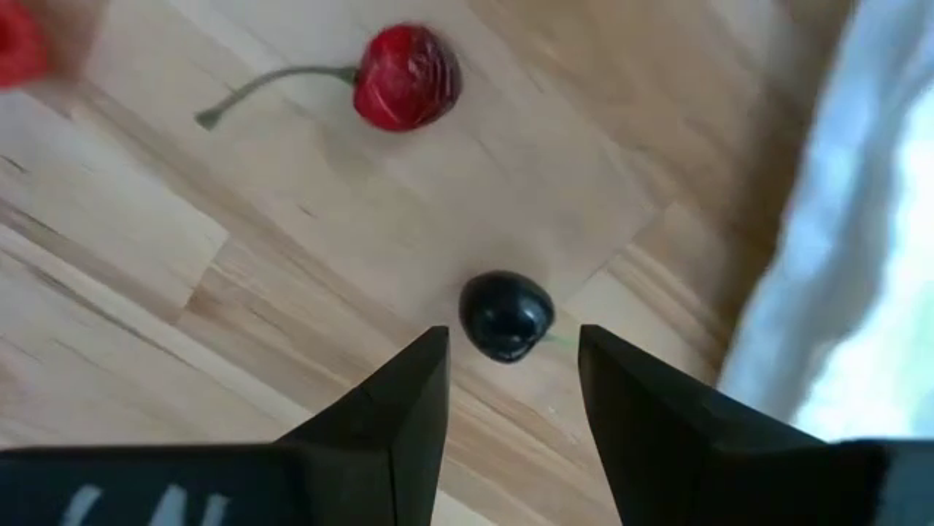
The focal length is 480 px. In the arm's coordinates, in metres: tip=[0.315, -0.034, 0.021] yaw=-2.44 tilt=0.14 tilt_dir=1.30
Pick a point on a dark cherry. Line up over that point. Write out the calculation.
Dark cherry: at (507, 307)
Where the gripper would land: (524, 312)
Error right in the image ≈ -0.004 m
Error up in the image ≈ 0.001 m
Image right, in the arm's axes = (cos(yaw), sin(yaw)) = (cos(-2.44), sin(-2.44)) = (-0.764, -0.645)
Image up, in the arm's axes = (-sin(yaw), cos(yaw)) = (0.645, -0.764)
Move = error right × image right + error up × image up = -0.004 × (-0.764, -0.645) + 0.001 × (0.645, -0.764) = (0.004, 0.002) m
New position = tip + move = (0.315, -0.034) + (0.004, 0.002) = (0.319, -0.032) m
Length of the move = √(0.004² + 0.002²) = 0.004 m
Lined up to begin with (within 0.02 m)? 0.004 < 0.02, so yes
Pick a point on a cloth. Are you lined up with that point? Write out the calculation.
Cloth: at (828, 367)
Where the gripper would land: (524, 312)
Error right in the image ≈ 0.079 m
Error up in the image ≈ -0.013 m
Image right, in the arm's axes = (cos(yaw), sin(yaw)) = (cos(-2.44), sin(-2.44)) = (-0.764, -0.645)
Image up, in the arm's axes = (-sin(yaw), cos(yaw)) = (0.645, -0.764)
Move = error right × image right + error up × image up = 0.079 × (-0.764, -0.645) + (-0.013) × (0.645, -0.764) = (-0.069, -0.041) m
New position = tip + move = (0.315, -0.034) + (-0.069, -0.041) = (0.246, -0.075) m
Length of the move = √((-0.069)² + (-0.041)²) = 0.080 m
Lined up (within 0.02 m)? 0.080 ≥ 0.02, so no
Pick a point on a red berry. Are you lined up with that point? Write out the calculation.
Red berry: at (24, 56)
Where the gripper would land: (524, 312)
Error right in the image ≈ -0.116 m
Error up in the image ≈ 0.060 m
Image right, in the arm's axes = (cos(yaw), sin(yaw)) = (cos(-2.44), sin(-2.44)) = (-0.764, -0.645)
Image up, in the arm's axes = (-sin(yaw), cos(yaw)) = (0.645, -0.764)
Move = error right × image right + error up × image up = -0.116 × (-0.764, -0.645) + 0.060 × (0.645, -0.764) = (0.127, 0.029) m
New position = tip + move = (0.315, -0.034) + (0.127, 0.029) = (0.442, -0.005) m
Length of the move = √(0.127² + 0.029²) = 0.130 m
Lined up (within 0.02 m)? 0.130 ≥ 0.02, so no
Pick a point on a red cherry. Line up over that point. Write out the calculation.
Red cherry: at (403, 79)
Where the gripper would land: (524, 312)
Error right in the image ≈ -0.029 m
Error up in the image ≈ 0.056 m
Image right, in the arm's axes = (cos(yaw), sin(yaw)) = (cos(-2.44), sin(-2.44)) = (-0.764, -0.645)
Image up, in the arm's axes = (-sin(yaw), cos(yaw)) = (0.645, -0.764)
Move = error right × image right + error up × image up = -0.029 × (-0.764, -0.645) + 0.056 × (0.645, -0.764) = (0.058, -0.024) m
New position = tip + move = (0.315, -0.034) + (0.058, -0.024) = (0.373, -0.058) m
Length of the move = √(0.058² + (-0.024)²) = 0.063 m
Lined up to begin with (within 0.02 m)? 0.063 ≥ 0.02, so no
